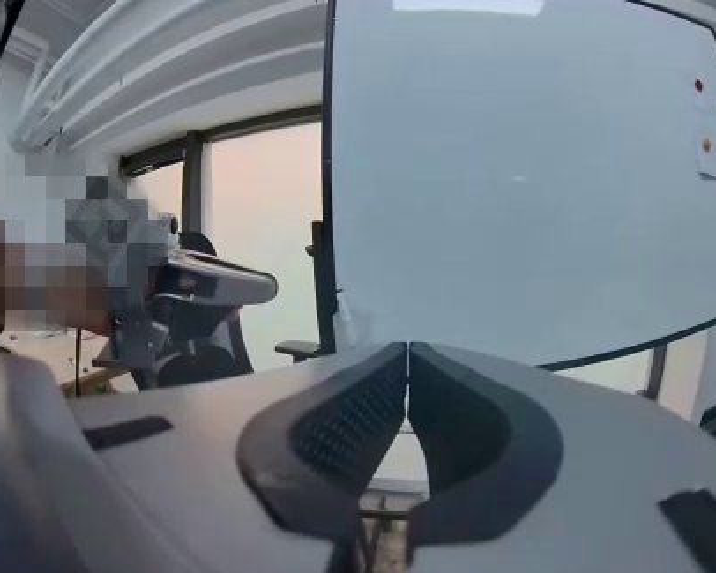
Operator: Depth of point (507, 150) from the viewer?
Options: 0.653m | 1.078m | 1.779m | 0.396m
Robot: 0.396m
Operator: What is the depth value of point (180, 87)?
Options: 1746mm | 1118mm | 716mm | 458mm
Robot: 1118mm
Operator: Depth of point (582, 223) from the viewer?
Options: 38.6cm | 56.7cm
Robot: 38.6cm
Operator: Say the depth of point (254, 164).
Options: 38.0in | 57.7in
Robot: 57.7in
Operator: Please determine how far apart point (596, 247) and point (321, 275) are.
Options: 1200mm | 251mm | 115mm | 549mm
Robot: 549mm
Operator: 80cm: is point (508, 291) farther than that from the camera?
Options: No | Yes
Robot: No
